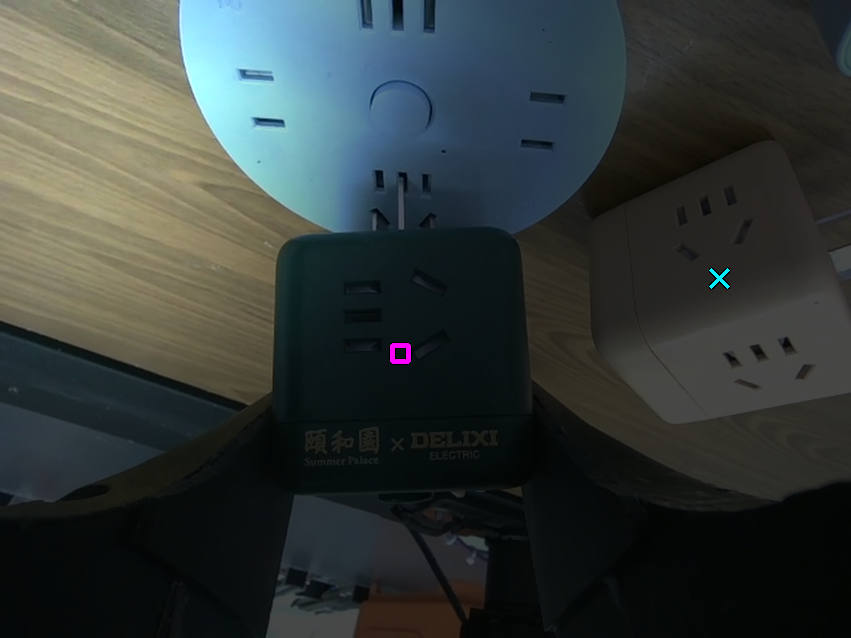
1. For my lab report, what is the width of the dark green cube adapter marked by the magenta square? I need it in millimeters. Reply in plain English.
56 mm or so.
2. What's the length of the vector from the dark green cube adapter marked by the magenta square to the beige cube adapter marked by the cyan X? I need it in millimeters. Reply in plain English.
They're about 81 mm apart.
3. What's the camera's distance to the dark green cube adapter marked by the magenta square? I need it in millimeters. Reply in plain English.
113 mm or so.
